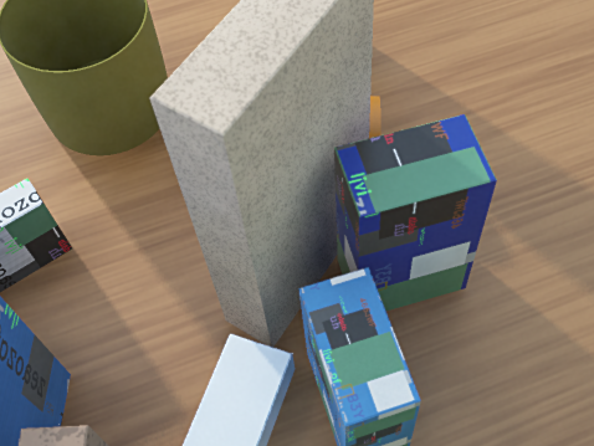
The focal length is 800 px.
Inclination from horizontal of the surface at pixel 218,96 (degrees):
0
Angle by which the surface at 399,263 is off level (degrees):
90
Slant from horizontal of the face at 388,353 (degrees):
0
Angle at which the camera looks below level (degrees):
61
